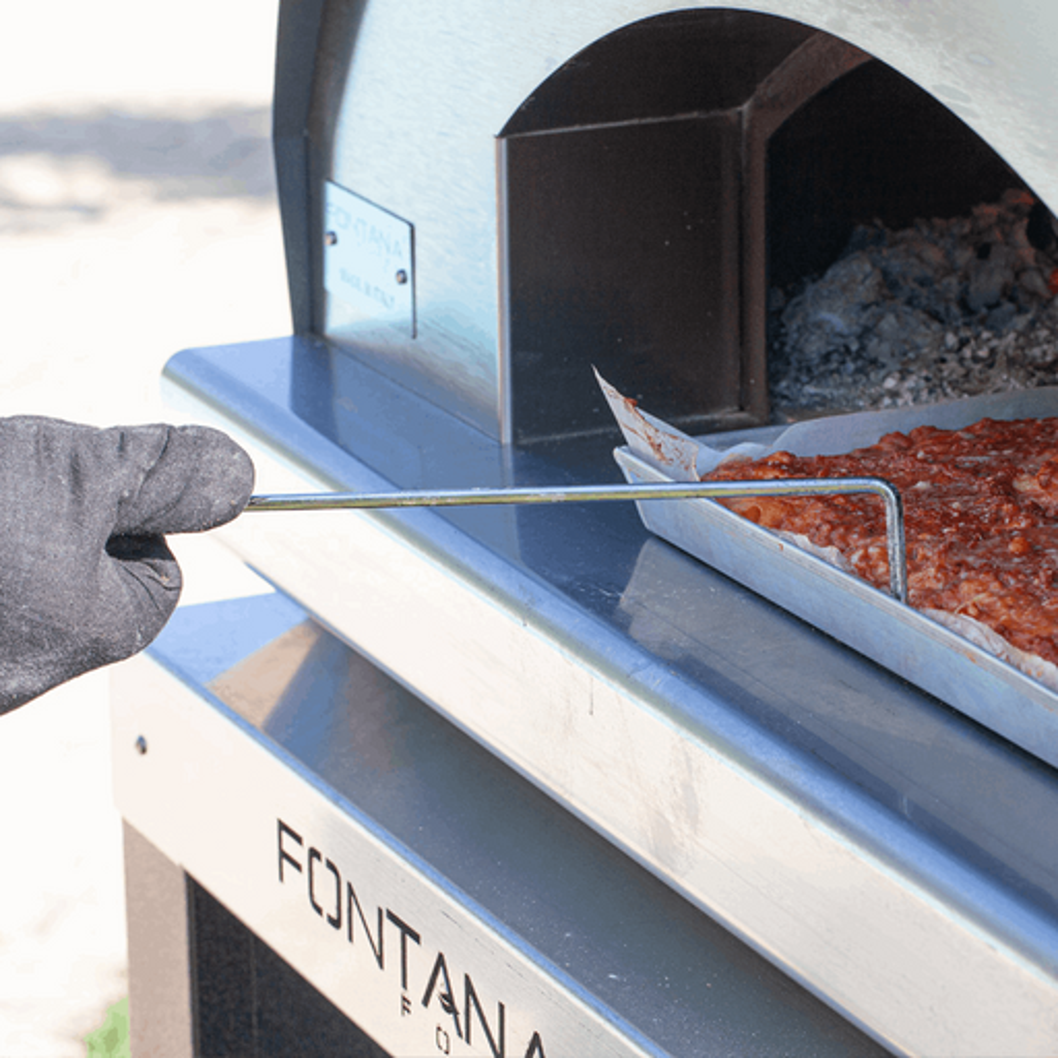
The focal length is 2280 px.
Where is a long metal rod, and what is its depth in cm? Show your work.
Position in the image: (612, 490)
Edge pixels: (253, 496), (897, 509)
Size in the image = √((897 - 253)² + (509 - 496)²) = 644 px
Actual size ≈ 28.9 cm
Distance = focal length · actual size / size in the image = 2280 · 28.9 / 644 = 102.3 cm
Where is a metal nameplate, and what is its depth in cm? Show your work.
Position in the image: (368, 261)
Edge pixels: (331, 182), (410, 335)
Size in the image = √((410 - 331)² + (335 - 182)²) = 172 px
Actual size ≈ 10.7 cm
Distance = focal length · actual size / size in the image = 2280 · 10.7 / 172 = 141.8 cm
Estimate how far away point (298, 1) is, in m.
1.382
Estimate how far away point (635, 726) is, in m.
1.074
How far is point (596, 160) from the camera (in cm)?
129.6
